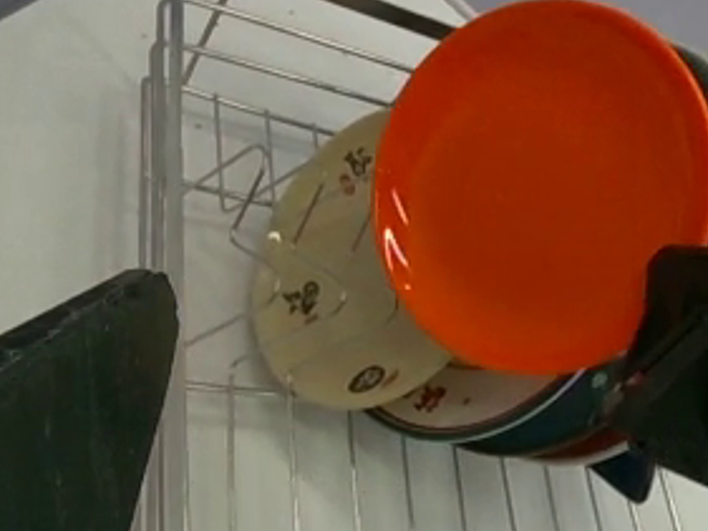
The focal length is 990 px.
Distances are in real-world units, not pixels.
Pixel column 699, row 257 and pixel column 651, row 421 sit about 0.059 metres from each other.
Relative to pixel column 699, row 257, pixel column 621, row 507 is further back by 0.271 metres.
Along the optical axis, pixel column 278, row 59 lies beyond pixel column 651, row 421 by 0.348 metres.
The z-distance from the camera to pixel column 507, row 444 is 0.430 metres.
In this image, the depth of pixel column 691, row 444 is roughly 0.267 metres.
